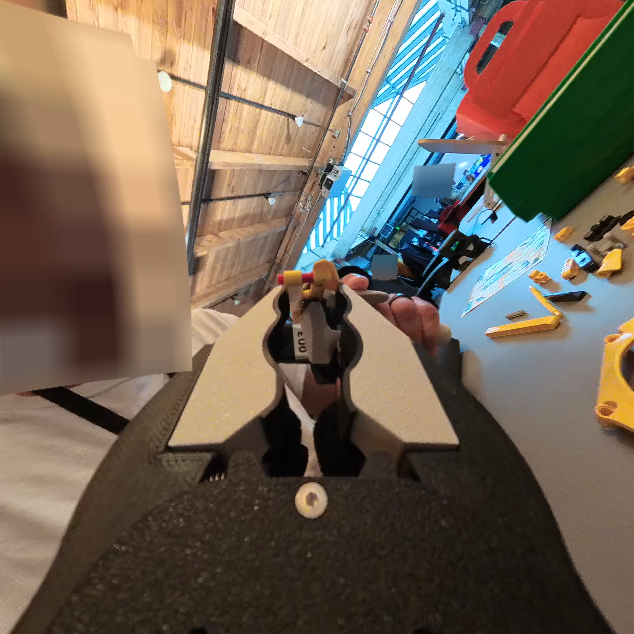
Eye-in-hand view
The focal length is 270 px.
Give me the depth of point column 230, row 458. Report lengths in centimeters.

6.3 centimeters

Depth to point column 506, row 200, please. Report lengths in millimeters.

348 millimeters

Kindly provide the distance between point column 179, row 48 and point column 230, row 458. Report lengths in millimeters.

3460 millimeters

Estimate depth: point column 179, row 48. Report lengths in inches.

90.7 inches

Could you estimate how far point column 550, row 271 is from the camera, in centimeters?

27.4 centimeters

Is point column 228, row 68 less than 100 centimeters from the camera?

nope

